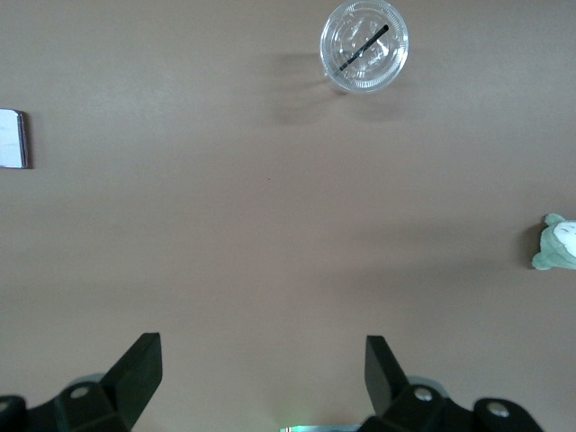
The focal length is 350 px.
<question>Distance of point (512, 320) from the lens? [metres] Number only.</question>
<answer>0.610</answer>
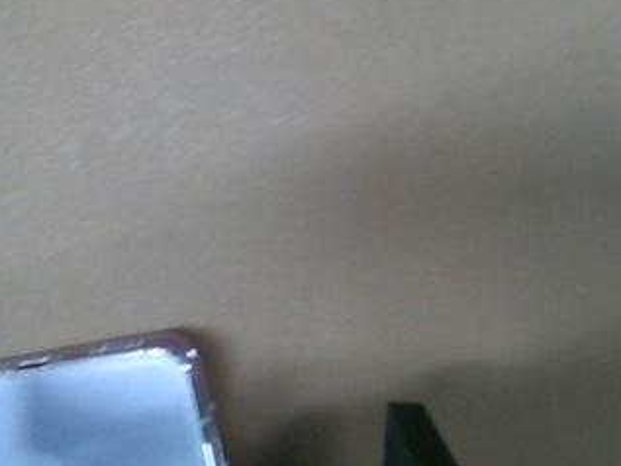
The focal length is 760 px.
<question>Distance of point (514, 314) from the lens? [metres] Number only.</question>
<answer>0.176</answer>
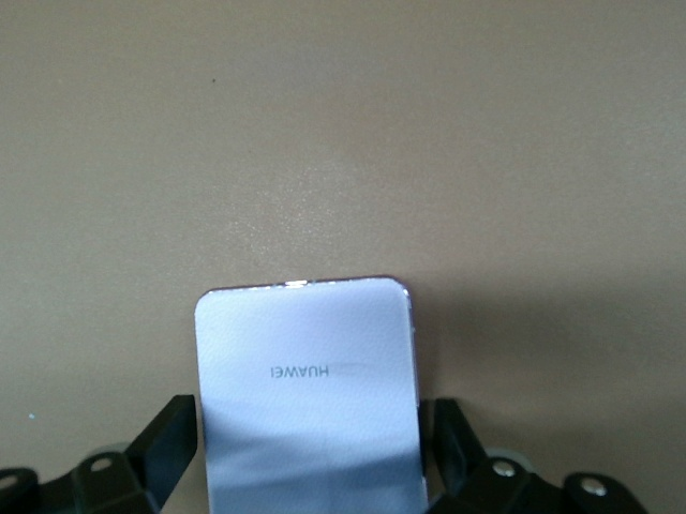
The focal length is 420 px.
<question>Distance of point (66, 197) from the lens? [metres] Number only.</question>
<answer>0.166</answer>
